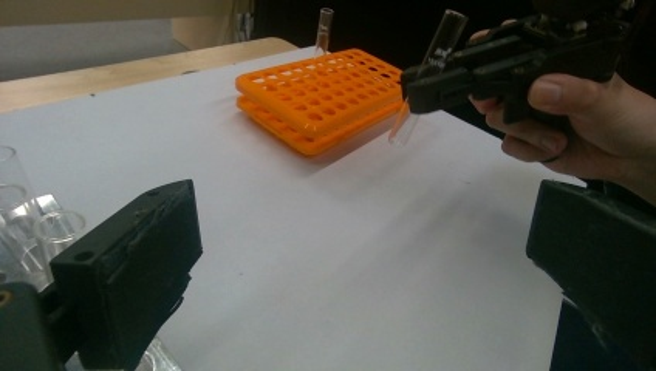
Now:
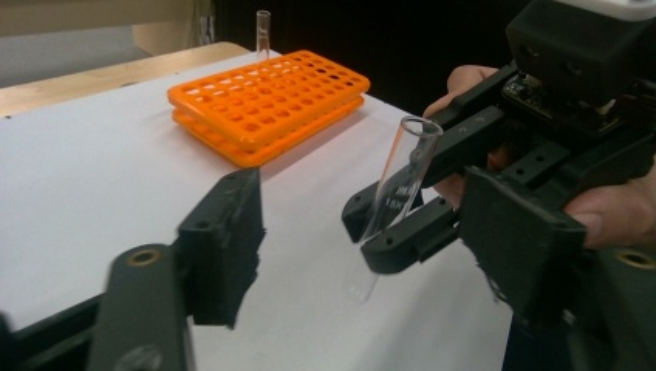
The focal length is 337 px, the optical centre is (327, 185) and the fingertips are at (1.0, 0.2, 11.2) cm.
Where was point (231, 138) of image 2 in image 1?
[295, 125]
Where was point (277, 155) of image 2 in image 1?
[334, 145]
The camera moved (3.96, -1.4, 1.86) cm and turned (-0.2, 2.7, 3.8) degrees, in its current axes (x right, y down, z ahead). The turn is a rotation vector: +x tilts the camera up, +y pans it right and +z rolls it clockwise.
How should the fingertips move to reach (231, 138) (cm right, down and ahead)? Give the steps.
Same point in image 1: (295, 125)
Lens distortion: small
Corrected for the turn = (295, 125) rotated by (0.2, -2.7, -3.8) degrees = (275, 126)
Disparity in x = 275 − 231 = 44 px
Pixels from centre = 275 − 327 = -52 px
Depth = (focal length × move right − pixels from centre × move ahead) ÷ disparity = (337 × 3.96 − (-52) × 1.86) ÷ 44 = (1334.52 − (-96.72)) ÷ 44 = 1431.24 ÷ 44 = 32.5 cm
Right of the camera = (x − centre x) × depth ÷ focal length = (231 − 327) × 32.5 ÷ 337 = -9.3 cm
Down from the camera = (y − centre y) × depth ÷ focal length = (138 − 185) × 32.5 ÷ 337 = -4.5 cm
Offset = (right, down, depth) − fingertips = (-9.3, -4.5, 32.5) − (1.0, 0.2, 11.2) = (-10.3, -4.7, 21.3) cm
Would the fingertips close on that exact spot? no
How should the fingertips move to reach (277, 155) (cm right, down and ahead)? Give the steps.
Same point in image 1: (334, 145)
Lens distortion: small
Corrected for the turn = (334, 145) rotated by (0.2, -2.7, -3.8) degrees = (315, 144)
Disparity in x = 315 − 277 = 38 px
Pixels from centre = 315 − 327 = -12 px
Depth = (focal length × move right − pixels from centre × move ahead) ÷ disparity = (337 × 3.96 − (-12) × 1.86) ÷ 38 = (1334.52 − (-22.32)) ÷ 38 = 1356.84 ÷ 38 = 35.7 cm
Right of the camera = (x − centre x) × depth ÷ focal length = (277 − 327) × 35.7 ÷ 337 = -5.3 cm
Down from the camera = (y − centre y) × depth ÷ focal length = (155 − 185) × 35.7 ÷ 337 = -3.2 cm
Offset = (right, down, depth) − fingertips = (-5.3, -3.2, 35.7) − (1.0, 0.2, 11.2) = (-6.3, -3.4, 24.5) cm
Would the fingertips close on that exact spot? no
